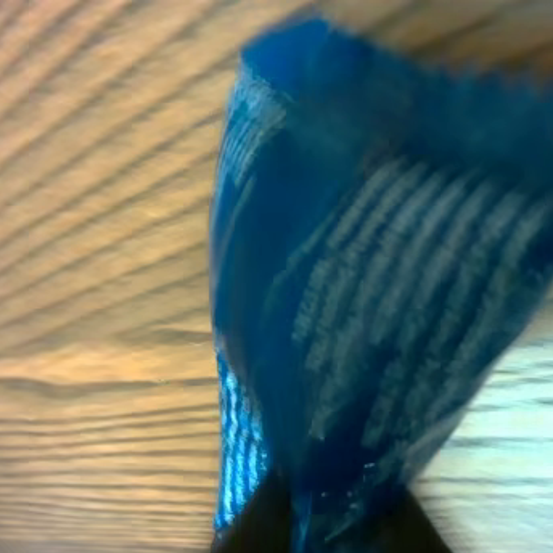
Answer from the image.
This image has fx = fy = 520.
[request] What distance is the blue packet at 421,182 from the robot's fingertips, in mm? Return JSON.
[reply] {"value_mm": 56}
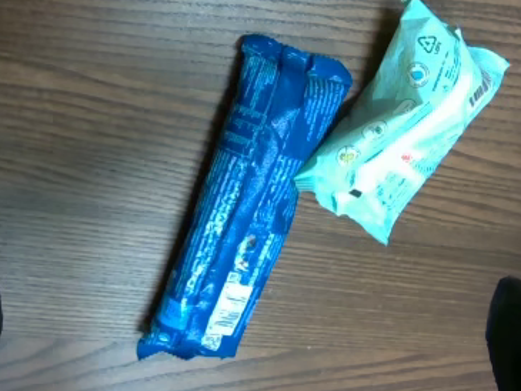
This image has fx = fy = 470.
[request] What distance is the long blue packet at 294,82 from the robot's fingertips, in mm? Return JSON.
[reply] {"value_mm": 158}
